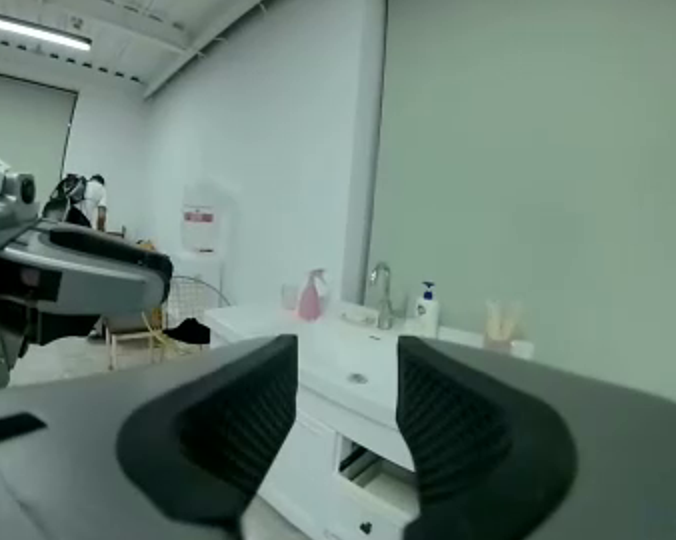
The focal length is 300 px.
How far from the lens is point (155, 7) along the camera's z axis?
69.33 inches

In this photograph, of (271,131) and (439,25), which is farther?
(271,131)

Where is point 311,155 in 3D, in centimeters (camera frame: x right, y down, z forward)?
(-13.9, -57.0, 143.5)

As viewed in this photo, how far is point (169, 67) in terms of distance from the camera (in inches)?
104.64

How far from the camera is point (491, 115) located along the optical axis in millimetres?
1007

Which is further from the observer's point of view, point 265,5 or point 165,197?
point 165,197

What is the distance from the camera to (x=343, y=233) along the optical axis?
4.401ft

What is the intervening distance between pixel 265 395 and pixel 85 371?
2.544 meters

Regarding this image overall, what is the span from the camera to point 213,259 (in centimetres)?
204.0

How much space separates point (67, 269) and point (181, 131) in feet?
10.554

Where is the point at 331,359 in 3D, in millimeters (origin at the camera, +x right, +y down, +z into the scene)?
(-21, 269, 936)

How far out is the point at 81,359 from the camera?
6.292 ft

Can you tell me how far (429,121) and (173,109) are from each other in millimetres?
3090

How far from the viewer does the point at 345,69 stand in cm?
124.4

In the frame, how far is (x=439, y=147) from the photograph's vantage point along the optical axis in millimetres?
1166

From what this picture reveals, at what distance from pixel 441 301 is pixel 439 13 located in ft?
4.409

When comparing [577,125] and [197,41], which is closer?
[577,125]
